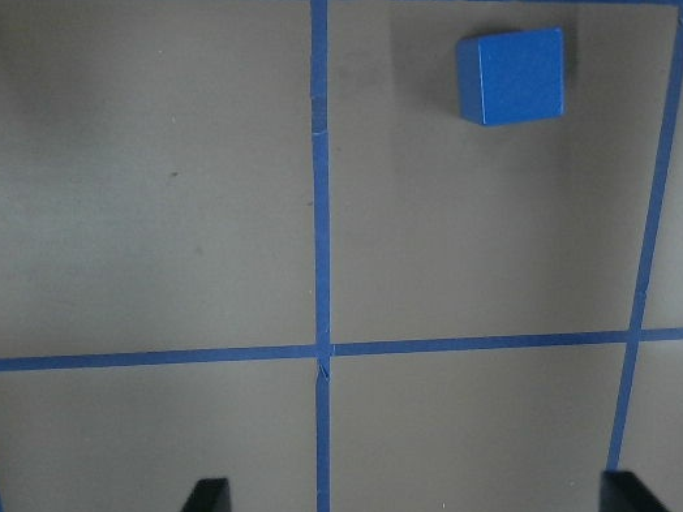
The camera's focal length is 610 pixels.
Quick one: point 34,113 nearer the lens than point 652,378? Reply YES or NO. YES
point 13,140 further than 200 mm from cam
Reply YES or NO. YES
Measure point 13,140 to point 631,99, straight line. The direct distance between point 13,140 and point 631,99 works out to 396 mm.
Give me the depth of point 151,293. The camera's distance to point 151,293 comes out to 416 mm.
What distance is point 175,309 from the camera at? From the lens, point 175,309 is about 420 mm away.
